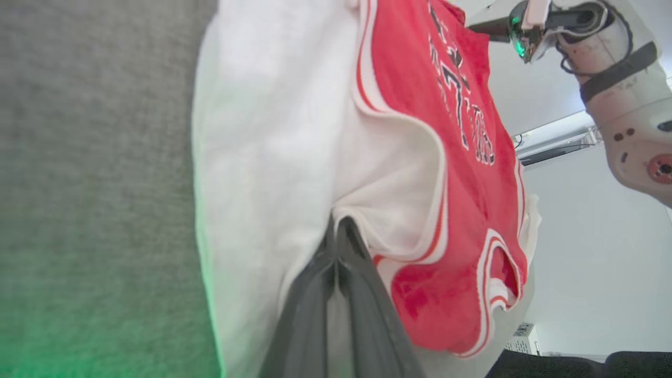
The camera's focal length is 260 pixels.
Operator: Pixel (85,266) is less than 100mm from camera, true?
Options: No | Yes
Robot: Yes
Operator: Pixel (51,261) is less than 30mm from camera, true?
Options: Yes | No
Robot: No
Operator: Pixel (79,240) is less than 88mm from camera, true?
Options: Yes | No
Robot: Yes
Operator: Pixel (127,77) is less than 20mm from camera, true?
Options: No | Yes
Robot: No
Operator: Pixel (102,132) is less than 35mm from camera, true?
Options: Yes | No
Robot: No
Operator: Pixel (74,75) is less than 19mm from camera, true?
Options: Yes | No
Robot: No
